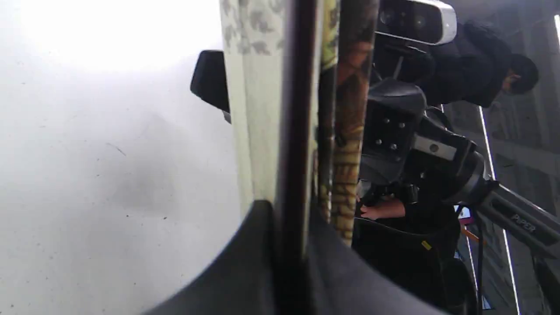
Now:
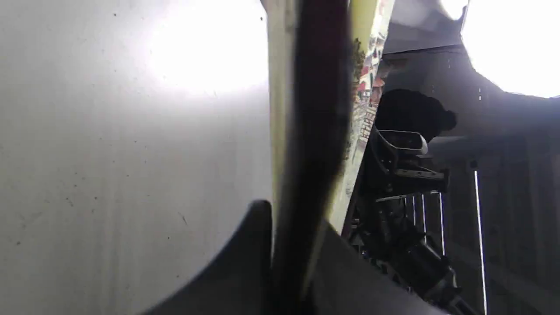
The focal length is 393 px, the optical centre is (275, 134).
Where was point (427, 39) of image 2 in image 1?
out of view
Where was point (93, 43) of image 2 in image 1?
out of view
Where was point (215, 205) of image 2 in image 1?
[163, 129]
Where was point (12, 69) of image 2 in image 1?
out of view
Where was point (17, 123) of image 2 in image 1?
out of view
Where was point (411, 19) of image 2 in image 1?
out of view
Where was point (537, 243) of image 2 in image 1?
[538, 110]
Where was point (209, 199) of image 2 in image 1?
[151, 122]
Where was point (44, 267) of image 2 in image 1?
out of view
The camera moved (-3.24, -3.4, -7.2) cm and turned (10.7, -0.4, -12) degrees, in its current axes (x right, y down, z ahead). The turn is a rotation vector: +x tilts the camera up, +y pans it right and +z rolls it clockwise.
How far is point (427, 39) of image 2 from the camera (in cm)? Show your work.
Same point in image 1: out of view, so can't triangulate
Estimated depth ≈ 296.4 cm
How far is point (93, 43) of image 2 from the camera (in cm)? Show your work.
Same point in image 1: out of view, so can't triangulate
Estimated depth ≈ 22.6 cm
